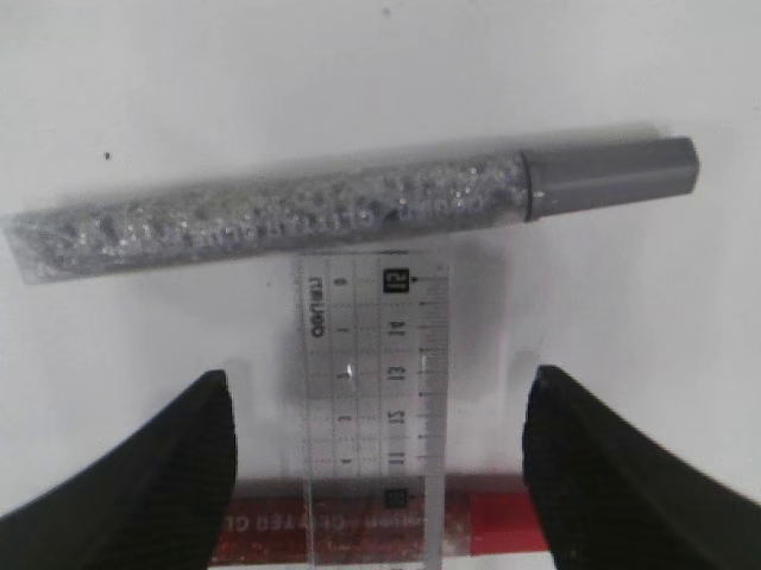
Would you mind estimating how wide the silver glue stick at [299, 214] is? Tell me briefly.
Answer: Roughly 13 millimeters.
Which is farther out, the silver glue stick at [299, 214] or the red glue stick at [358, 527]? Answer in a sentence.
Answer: The red glue stick lies farther out.
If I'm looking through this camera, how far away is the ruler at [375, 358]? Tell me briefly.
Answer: Roughly 116 millimeters from the viewpoint.
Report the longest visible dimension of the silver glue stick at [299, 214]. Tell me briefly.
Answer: About 129 millimeters, I think.
